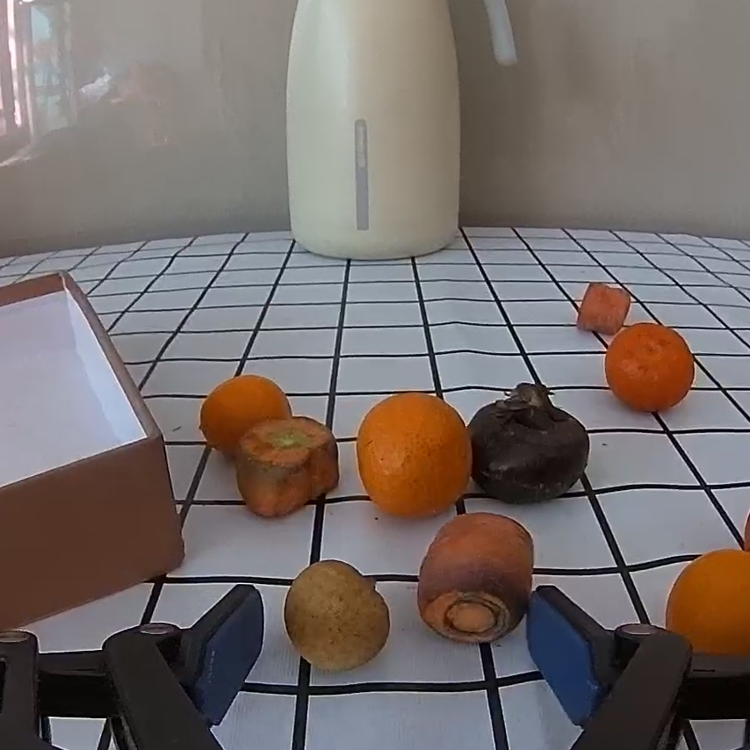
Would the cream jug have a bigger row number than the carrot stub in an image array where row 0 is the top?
no
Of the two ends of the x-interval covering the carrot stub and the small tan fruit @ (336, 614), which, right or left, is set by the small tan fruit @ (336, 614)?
left
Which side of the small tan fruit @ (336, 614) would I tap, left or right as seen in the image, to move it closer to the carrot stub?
left
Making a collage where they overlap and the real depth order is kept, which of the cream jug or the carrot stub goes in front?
the carrot stub
